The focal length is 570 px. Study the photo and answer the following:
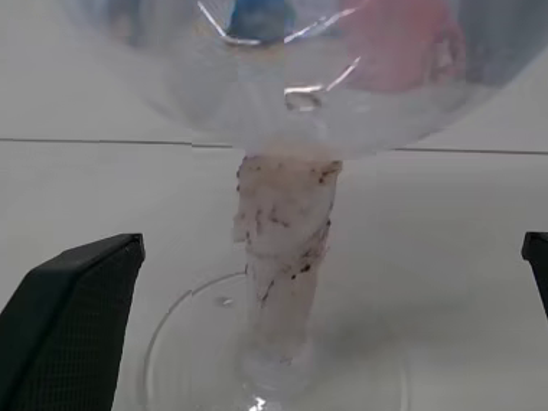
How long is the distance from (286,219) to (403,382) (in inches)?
3.58

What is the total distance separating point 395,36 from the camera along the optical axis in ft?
0.342

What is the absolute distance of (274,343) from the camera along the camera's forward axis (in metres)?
0.164

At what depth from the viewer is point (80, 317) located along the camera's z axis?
0.239 ft

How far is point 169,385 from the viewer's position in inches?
6.59

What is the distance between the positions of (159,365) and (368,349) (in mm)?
65

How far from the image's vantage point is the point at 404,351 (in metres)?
0.179

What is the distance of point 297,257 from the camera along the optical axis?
11.7cm

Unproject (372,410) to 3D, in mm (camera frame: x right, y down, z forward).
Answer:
(29, 60, 166)

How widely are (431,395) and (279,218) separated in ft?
0.312

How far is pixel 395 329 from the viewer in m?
0.183

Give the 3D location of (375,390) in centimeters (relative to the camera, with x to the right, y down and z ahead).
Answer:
(3.1, 5.5, 17.0)

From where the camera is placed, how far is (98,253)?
8.5cm

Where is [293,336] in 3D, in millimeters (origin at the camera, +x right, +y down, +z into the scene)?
(6, 37, 162)

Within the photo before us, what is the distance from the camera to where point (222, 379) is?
0.170 metres

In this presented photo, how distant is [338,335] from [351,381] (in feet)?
0.052

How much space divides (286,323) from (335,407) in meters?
0.034
